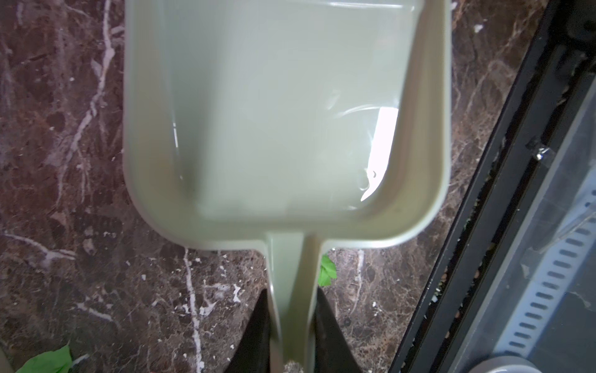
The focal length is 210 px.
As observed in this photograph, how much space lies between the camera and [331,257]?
204 millimetres

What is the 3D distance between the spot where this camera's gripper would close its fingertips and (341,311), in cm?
15.2

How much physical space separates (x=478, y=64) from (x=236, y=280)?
280 millimetres

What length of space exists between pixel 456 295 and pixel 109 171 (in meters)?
0.353

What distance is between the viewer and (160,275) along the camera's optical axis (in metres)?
0.212

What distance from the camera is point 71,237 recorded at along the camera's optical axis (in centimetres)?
20.6

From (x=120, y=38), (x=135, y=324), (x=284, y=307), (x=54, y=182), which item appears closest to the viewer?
(x=284, y=307)

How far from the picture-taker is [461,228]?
196 mm

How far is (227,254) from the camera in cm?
20.6

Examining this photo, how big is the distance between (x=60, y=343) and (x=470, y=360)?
44.1cm

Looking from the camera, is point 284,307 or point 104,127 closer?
point 284,307

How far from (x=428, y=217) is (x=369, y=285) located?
160mm

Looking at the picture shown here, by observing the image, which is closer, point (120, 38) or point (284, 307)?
point (284, 307)

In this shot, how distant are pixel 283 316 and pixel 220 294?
168 mm

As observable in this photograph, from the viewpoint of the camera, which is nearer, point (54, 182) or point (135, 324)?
point (54, 182)

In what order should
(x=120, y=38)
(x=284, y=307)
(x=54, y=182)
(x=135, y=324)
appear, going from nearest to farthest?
(x=284, y=307) < (x=120, y=38) < (x=54, y=182) < (x=135, y=324)

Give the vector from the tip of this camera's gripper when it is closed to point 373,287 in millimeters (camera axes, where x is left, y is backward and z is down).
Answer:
(-83, -115, 49)

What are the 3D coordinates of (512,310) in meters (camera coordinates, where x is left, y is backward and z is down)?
(-0.219, -0.207, 0.120)

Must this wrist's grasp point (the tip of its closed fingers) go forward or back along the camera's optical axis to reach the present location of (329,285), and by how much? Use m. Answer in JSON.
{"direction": "forward", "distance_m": 0.116}

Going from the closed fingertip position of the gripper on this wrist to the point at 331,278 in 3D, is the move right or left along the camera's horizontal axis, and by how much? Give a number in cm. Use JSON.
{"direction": "right", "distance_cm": 3.7}

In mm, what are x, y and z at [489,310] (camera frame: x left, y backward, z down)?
(-197, -208, 121)

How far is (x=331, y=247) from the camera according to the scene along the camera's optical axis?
7.5cm

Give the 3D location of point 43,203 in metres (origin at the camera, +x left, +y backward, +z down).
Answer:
(0.238, -0.200, 0.021)

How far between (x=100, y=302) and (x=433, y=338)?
351mm

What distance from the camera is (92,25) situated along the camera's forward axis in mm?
171

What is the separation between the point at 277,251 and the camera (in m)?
0.078

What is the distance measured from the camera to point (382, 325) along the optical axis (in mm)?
217
